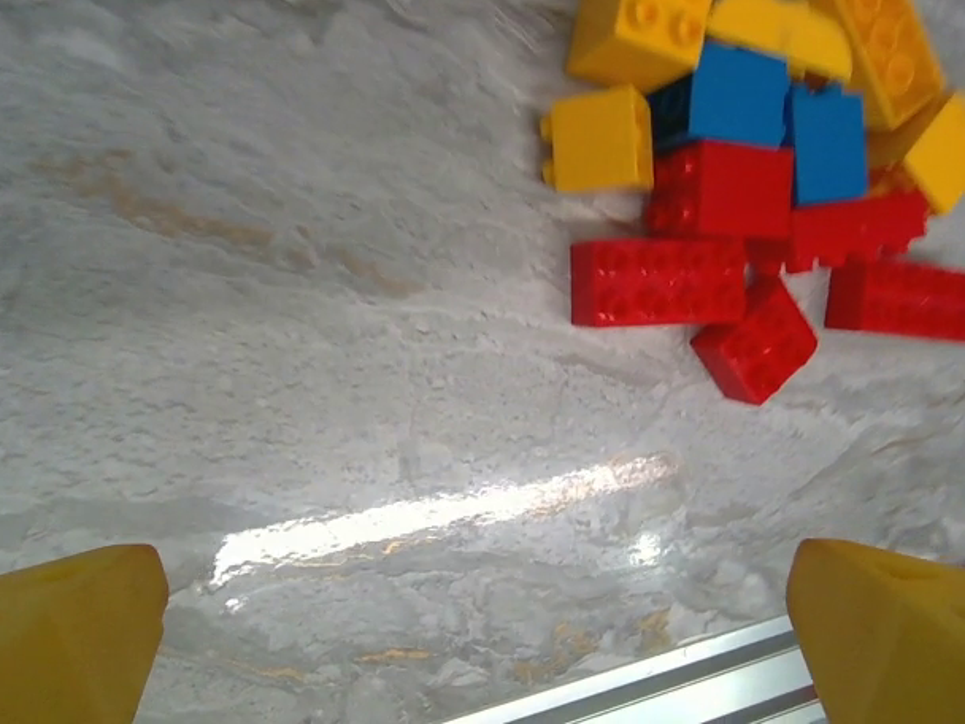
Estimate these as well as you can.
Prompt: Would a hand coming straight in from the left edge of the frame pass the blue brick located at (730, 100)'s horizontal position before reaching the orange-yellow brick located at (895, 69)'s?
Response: yes

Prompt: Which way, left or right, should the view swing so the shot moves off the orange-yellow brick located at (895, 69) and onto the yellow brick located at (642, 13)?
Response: left

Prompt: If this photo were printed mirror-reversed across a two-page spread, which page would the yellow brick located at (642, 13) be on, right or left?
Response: left

